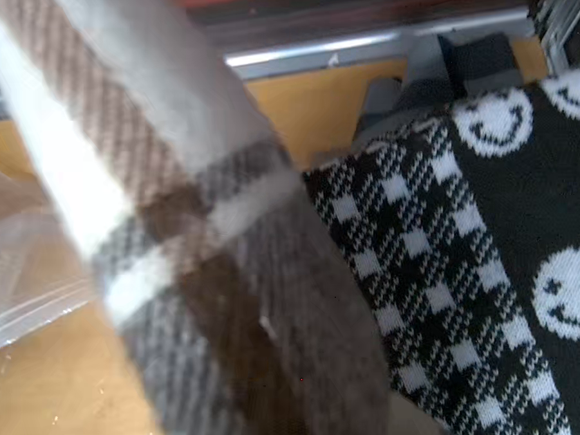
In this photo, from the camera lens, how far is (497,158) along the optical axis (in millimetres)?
328

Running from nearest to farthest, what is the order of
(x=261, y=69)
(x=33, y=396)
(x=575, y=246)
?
1. (x=575, y=246)
2. (x=33, y=396)
3. (x=261, y=69)

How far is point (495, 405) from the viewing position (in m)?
0.304

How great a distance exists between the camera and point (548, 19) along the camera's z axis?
20.81 inches

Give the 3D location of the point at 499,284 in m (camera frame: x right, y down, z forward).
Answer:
(0.157, 0.047, 0.314)

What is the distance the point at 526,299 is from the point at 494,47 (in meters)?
0.318

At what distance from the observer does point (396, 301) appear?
0.325 metres

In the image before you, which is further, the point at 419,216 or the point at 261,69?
the point at 261,69

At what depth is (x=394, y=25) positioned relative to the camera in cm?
55.8

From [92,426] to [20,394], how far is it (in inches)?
3.56

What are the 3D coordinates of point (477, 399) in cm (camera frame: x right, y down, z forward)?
(13.8, 12.4, 30.5)

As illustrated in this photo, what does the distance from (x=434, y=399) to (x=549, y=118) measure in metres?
0.220

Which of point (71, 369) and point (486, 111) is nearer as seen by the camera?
point (486, 111)

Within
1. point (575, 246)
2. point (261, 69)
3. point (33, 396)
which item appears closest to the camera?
point (575, 246)

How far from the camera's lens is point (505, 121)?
1.087 feet

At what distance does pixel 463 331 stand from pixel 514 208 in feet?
0.310

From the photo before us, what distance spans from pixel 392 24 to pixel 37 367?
566 mm

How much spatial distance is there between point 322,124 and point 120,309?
18.67 inches

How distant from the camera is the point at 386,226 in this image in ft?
1.100

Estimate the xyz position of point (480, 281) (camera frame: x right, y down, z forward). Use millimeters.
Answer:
(144, 45, 317)

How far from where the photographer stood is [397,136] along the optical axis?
34.3 cm

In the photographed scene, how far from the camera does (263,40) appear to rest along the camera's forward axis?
1.852 feet
